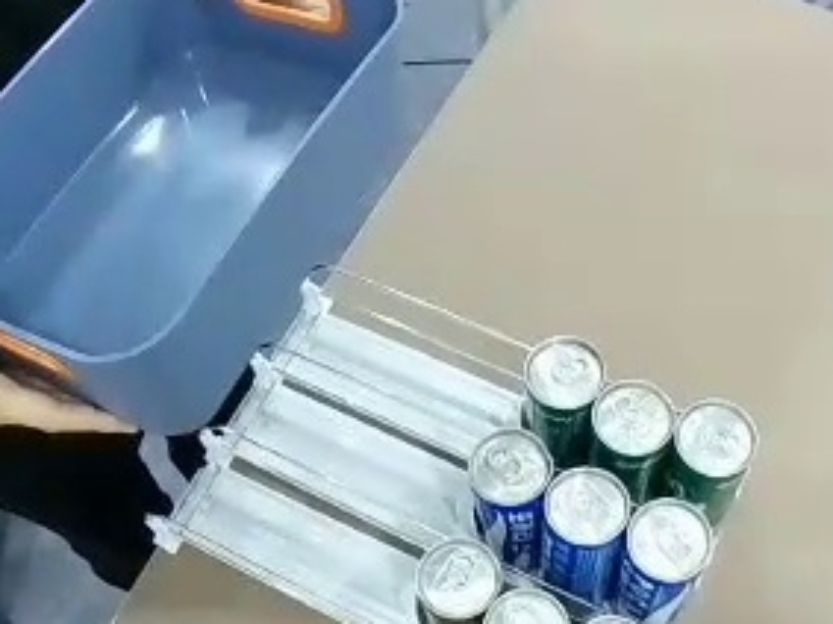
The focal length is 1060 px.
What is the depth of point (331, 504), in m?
0.793
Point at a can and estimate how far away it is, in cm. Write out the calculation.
Position in the image: (587, 507)
Edge pixels: (547, 527), (622, 542)
Span in the image = √((622 − 547)² + (542 − 527)²) = 76 px
Real span ≈ 4.6 cm
Depth = focal length × real span ÷ span in the image = 1060 × 4.6 ÷ 76 = 64.2 cm
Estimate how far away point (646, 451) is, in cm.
63.4
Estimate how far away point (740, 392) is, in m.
0.794
